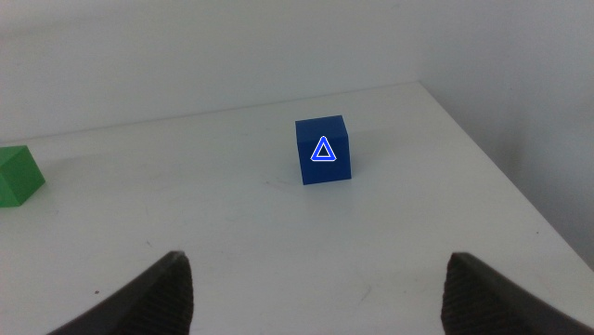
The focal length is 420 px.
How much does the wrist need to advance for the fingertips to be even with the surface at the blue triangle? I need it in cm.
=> ~29.2 cm
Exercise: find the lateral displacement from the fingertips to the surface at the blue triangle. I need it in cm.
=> 1.8 cm right
